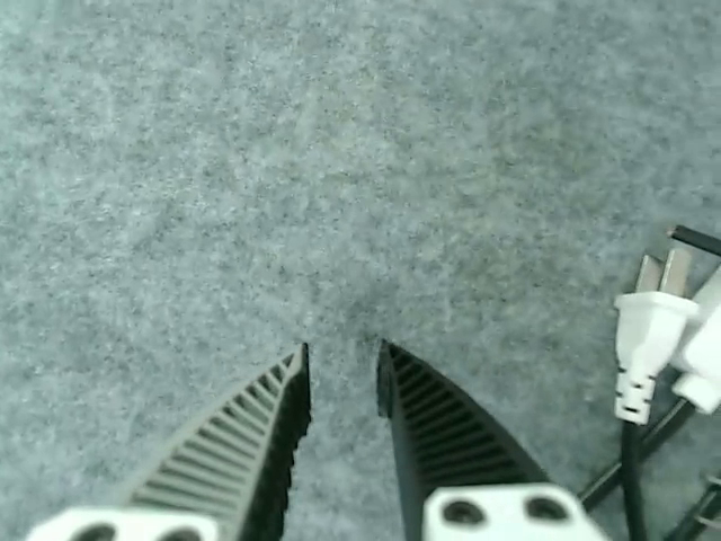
What's the distance to pixel column 178, row 340 from the camera position?
Answer: It's 14.9 cm away.
distance from camera to the worktop at column 282, row 169?
Answer: I'd say 15.6 cm.
Can you tell me which is farther away, pixel column 250, row 405 or the plug at column 648, row 328?
Answer: That would be the plug at column 648, row 328.
please estimate depth for pixel column 64, row 406
Answer: Maybe 14.6 cm.
Tell me the distance from the viewpoint to pixel column 133, row 459.
Answer: 14.6 cm, roughly.
Work out how far pixel column 323, row 337 is from the camera's viewpoint.
Answer: It's 15.1 cm away.
